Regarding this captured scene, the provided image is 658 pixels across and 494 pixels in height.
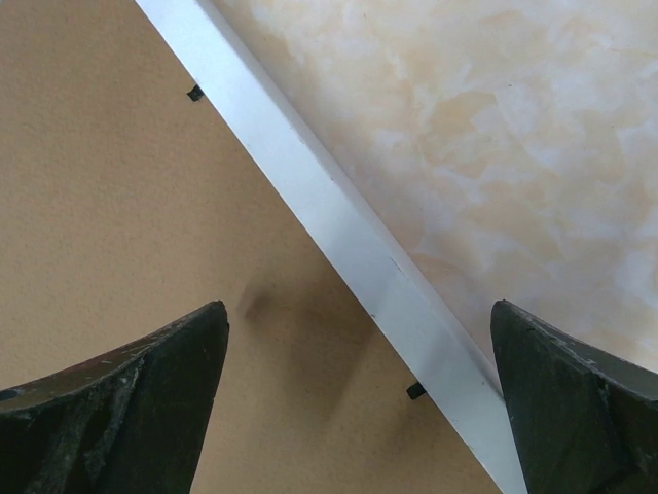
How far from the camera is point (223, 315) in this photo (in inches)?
5.81

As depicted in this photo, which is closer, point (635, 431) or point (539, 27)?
point (635, 431)

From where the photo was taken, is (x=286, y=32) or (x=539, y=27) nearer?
(x=539, y=27)

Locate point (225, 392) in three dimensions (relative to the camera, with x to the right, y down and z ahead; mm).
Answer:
(-36, 52, 162)

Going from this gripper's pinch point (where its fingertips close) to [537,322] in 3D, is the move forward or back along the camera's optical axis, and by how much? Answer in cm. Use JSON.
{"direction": "back", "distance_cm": 3.3}

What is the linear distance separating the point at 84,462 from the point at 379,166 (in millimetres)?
123

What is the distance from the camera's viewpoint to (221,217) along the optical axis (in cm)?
16.3

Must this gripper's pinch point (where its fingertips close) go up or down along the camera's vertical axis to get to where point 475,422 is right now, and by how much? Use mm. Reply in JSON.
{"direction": "down", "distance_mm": 33}

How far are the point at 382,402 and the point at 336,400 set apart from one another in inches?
0.63

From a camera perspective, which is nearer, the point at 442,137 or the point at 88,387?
the point at 88,387

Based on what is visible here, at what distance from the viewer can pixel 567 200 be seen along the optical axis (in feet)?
0.467

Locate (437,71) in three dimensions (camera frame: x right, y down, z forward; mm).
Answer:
(39, -62, 155)

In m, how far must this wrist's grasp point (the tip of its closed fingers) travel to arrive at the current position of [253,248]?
0.043

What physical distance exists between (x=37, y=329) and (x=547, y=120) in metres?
0.214

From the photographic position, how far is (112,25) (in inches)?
6.89

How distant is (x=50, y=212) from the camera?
0.189 metres

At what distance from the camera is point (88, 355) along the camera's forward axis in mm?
186

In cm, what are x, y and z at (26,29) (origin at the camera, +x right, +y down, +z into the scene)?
(-12.4, -8.9, 19.4)

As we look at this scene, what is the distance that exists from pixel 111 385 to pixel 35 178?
0.466 ft

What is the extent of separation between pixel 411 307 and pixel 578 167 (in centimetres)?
7.3

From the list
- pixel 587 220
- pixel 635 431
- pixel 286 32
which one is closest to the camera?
pixel 635 431

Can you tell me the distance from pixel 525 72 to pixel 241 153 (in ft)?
0.334

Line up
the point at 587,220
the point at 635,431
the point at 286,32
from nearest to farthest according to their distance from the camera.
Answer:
1. the point at 635,431
2. the point at 587,220
3. the point at 286,32

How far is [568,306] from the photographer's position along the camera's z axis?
0.471 feet

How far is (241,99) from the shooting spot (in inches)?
6.01

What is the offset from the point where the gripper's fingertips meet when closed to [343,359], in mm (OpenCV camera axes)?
(-5, 16, 1)

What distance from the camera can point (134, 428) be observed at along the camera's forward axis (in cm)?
9.3
